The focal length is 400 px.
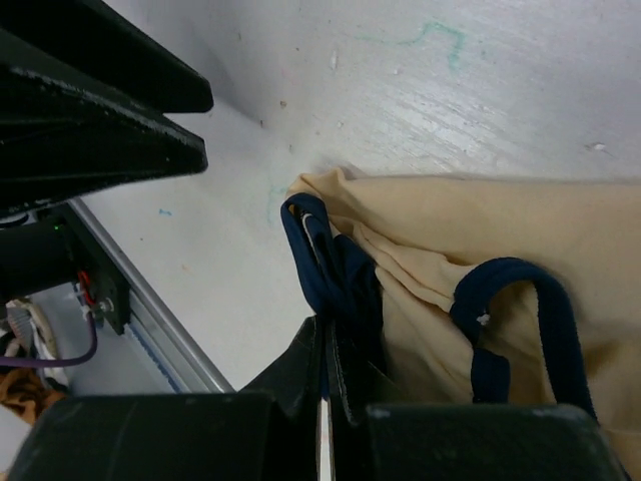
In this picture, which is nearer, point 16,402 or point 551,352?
point 551,352

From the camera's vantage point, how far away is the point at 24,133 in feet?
0.356

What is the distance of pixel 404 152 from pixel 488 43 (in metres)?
0.036

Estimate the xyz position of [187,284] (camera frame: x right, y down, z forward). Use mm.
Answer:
(-90, 24, 252)

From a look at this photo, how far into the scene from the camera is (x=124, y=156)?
0.407 feet

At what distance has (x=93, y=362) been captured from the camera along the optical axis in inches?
19.78

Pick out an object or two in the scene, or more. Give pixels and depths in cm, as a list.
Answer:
- underwear (481, 241): 10.5 cm

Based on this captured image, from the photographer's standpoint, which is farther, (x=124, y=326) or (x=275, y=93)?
(x=124, y=326)

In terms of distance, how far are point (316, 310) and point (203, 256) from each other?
0.379ft

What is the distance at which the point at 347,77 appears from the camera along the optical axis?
12.5 centimetres

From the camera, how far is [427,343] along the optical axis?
11.0cm

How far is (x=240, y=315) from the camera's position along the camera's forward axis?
0.219 meters

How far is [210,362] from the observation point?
0.266 meters

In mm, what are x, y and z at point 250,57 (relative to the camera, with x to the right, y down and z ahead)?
(-30, -73, 151)

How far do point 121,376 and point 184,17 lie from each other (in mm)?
381

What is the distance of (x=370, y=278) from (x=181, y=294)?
180mm

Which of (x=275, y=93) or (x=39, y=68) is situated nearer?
(x=39, y=68)

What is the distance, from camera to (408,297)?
0.378 feet
